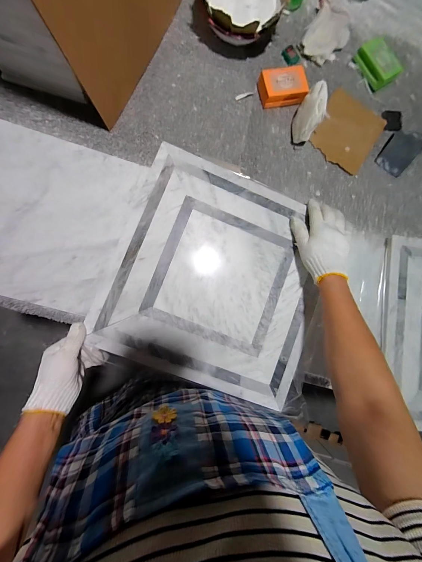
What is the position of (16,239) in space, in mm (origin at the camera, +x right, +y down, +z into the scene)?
(-345, -74, 418)

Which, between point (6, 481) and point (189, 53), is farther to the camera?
point (189, 53)

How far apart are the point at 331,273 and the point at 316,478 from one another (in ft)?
0.967

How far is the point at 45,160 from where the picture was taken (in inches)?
17.01

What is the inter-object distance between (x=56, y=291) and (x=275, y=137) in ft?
1.768

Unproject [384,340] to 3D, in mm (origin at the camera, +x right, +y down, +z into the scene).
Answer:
(365, 126, 496)

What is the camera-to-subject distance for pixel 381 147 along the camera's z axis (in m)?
0.539

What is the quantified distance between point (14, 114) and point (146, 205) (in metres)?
0.300

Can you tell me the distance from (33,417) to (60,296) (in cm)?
19.0

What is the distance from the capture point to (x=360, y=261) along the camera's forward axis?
0.512 m

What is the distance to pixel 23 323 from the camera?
3.796ft

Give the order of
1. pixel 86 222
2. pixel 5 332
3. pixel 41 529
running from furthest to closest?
pixel 5 332
pixel 86 222
pixel 41 529

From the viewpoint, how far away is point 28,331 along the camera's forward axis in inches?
45.95

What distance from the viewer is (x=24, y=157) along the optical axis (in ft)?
1.405

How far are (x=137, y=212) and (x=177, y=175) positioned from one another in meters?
0.103

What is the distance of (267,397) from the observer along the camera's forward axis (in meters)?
0.449

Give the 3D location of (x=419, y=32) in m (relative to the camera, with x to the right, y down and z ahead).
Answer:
(0.521, -0.622, 0.588)

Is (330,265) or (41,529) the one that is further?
(330,265)

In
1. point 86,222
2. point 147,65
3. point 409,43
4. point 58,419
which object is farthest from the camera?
point 409,43

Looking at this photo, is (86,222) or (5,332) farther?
(5,332)

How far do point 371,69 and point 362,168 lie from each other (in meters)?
0.218

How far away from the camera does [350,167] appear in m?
0.528

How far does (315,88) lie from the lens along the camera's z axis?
461 mm
